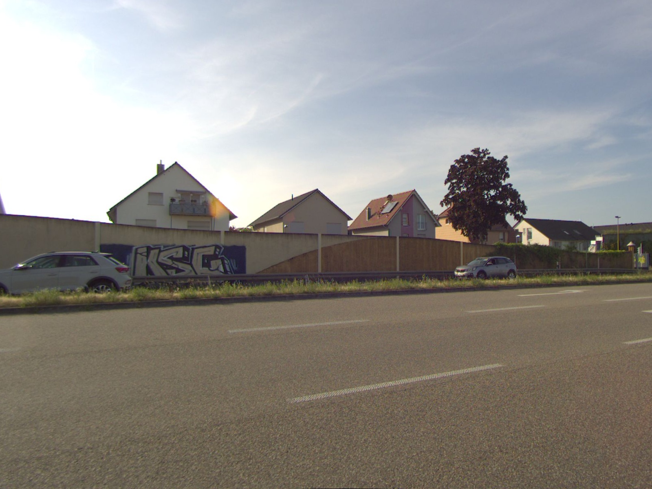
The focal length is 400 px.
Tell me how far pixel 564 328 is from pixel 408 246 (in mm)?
21243

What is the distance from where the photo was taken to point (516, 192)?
1429 inches

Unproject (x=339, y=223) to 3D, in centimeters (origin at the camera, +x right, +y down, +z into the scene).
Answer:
(173, -247, 5003)

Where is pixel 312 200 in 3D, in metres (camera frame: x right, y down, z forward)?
(-1.61, -5.05, 48.53)

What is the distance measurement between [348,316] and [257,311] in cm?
213

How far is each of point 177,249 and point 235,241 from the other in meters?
3.10

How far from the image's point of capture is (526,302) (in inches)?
431

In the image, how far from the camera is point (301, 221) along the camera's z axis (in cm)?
4790

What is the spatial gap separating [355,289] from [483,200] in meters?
26.8

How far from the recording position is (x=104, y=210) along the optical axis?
39.3 m

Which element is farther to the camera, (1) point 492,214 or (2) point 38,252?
(1) point 492,214

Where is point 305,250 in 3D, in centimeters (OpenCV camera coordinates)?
(-129, 36, 2520)

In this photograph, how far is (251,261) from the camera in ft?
77.7

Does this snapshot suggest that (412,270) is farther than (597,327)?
Yes

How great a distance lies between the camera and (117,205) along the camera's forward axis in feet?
131

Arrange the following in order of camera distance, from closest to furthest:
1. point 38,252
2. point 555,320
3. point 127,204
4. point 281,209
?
point 555,320
point 38,252
point 127,204
point 281,209

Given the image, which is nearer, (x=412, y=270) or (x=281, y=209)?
(x=412, y=270)

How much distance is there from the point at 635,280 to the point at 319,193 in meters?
34.8

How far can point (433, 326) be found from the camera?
7581 mm

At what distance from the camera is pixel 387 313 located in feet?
30.0

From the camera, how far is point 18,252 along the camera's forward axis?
1919 cm

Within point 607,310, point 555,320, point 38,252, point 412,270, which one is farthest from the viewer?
point 412,270

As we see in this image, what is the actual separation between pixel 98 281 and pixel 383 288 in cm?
883
